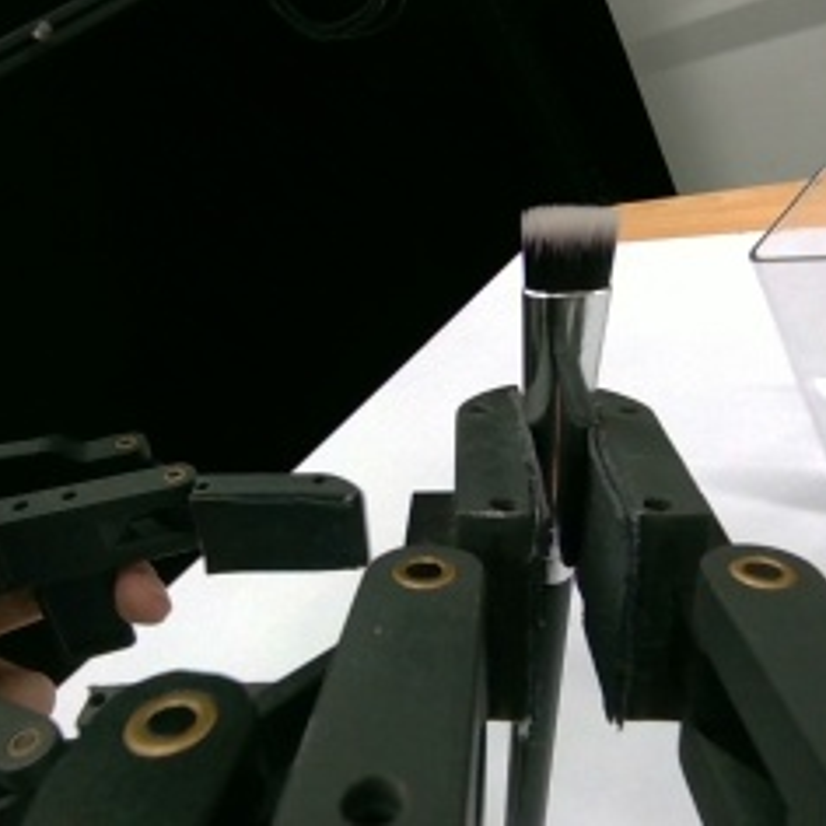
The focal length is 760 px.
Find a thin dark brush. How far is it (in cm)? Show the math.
Location: (572, 232)
Opposite edges: (523, 250), (614, 250)
Size in the image = 614 - 523 = 91 px
True size ≈ 1.1 cm
Distance from the camera = focal length · true size / size in the image = 760 · 1.1 / 91 = 9.2 cm
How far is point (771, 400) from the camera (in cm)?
33.8
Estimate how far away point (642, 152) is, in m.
1.473
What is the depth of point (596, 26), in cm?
134.9
